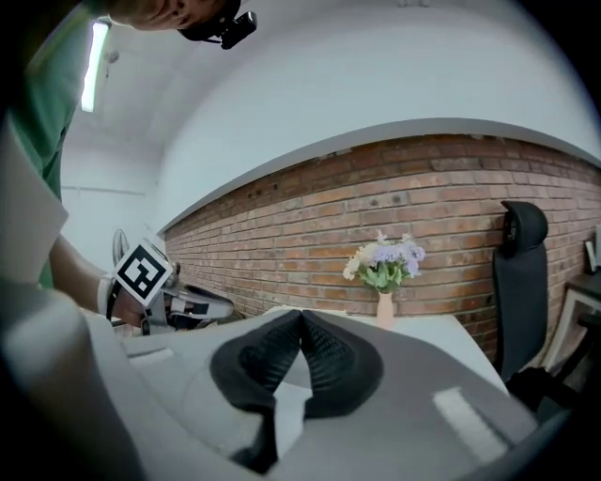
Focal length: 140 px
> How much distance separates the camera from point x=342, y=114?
Somewhere near 39.1 cm.
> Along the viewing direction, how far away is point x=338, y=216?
55.9 cm, roughly.
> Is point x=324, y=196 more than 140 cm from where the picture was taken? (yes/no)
No.
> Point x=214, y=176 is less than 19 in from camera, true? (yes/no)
No.
